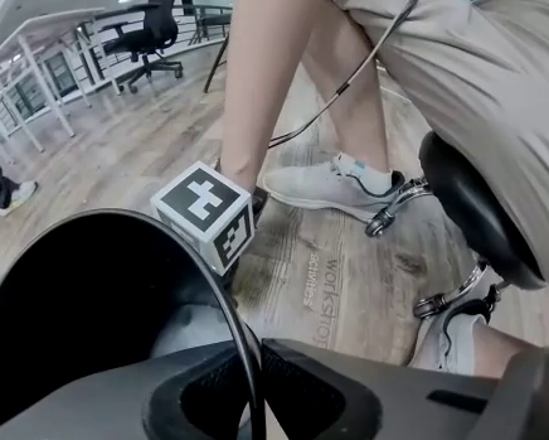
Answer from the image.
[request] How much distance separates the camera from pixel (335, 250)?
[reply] Roughly 37.6 centimetres.
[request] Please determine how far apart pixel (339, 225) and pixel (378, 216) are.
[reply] Roughly 8.6 centimetres.
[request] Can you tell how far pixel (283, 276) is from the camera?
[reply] Roughly 33.6 centimetres.
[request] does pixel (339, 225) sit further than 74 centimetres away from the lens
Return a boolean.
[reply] False
